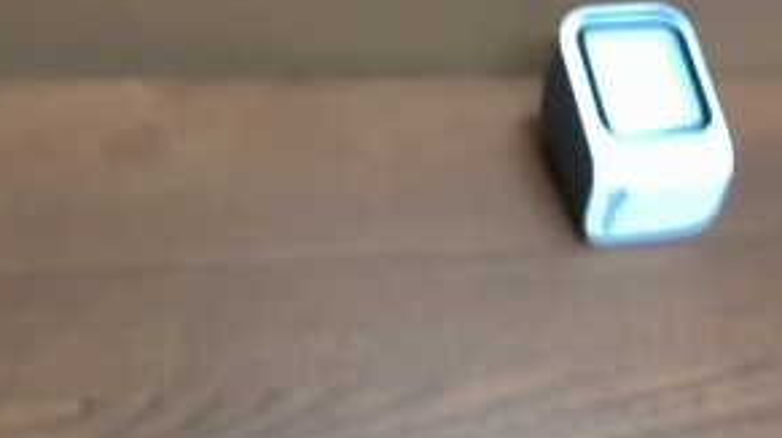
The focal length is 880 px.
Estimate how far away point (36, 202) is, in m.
0.525
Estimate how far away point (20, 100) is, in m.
0.581
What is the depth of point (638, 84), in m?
0.514
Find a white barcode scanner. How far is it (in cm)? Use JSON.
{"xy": [635, 130], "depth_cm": 50.4}
